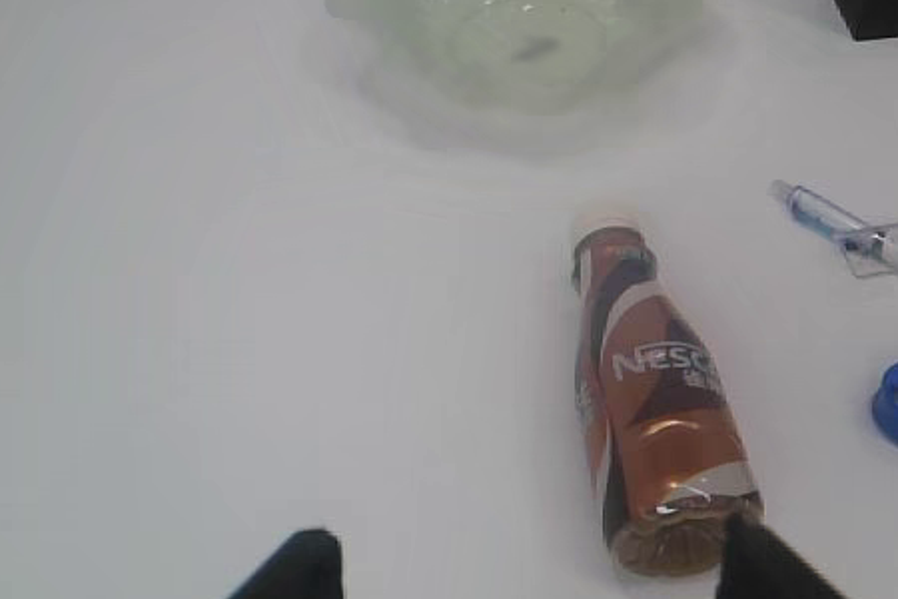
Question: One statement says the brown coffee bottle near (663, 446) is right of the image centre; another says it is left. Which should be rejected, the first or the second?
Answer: the second

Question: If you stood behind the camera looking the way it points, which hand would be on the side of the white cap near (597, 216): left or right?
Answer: right

